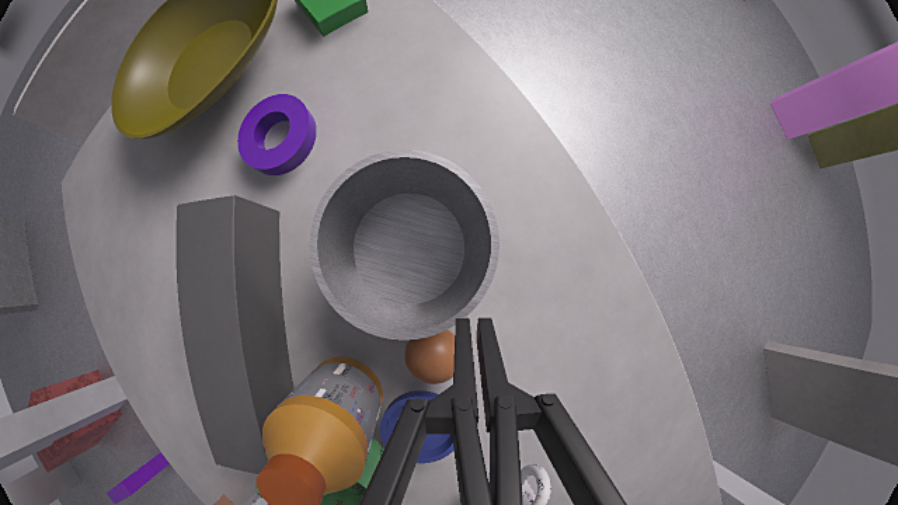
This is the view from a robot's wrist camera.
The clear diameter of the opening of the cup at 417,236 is 0.089 m.
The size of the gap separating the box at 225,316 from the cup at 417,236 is 0.052 m.
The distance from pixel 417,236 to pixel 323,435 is 0.141 m.
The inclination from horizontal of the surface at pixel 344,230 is 84 degrees.
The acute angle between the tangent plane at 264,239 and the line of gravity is 0 degrees.
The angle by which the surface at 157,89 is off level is 36 degrees.
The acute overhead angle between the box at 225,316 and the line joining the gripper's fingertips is 87 degrees.
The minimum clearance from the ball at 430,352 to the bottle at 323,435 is 0.029 m.
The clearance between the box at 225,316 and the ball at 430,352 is 0.094 m.
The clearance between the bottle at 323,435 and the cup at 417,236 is 0.044 m.
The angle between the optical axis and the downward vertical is 5 degrees.
